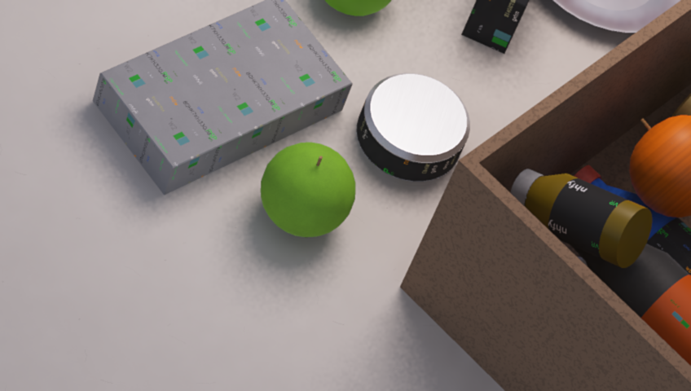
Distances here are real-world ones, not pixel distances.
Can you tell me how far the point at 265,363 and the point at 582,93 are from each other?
30.5 cm

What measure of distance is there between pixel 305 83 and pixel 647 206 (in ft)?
0.91

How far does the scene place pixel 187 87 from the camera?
6.713ft

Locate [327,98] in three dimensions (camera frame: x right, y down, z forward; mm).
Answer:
(-14, -75, 2079)

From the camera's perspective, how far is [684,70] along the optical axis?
2161mm

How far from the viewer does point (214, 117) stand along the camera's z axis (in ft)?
6.68

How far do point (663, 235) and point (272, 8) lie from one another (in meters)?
0.35

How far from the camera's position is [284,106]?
2058 millimetres

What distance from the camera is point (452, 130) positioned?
2.09m

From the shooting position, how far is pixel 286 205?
6.543ft

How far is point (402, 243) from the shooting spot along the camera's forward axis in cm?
205.8

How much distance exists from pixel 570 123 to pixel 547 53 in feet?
0.64

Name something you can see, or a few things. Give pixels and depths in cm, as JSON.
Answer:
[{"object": "box", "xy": [221, 93], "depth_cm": 205.1}, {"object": "can", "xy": [413, 127], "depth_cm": 207.8}]

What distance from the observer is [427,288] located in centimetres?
200.9

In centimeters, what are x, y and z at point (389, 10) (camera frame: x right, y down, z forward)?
(3.6, -15.0, 218.5)
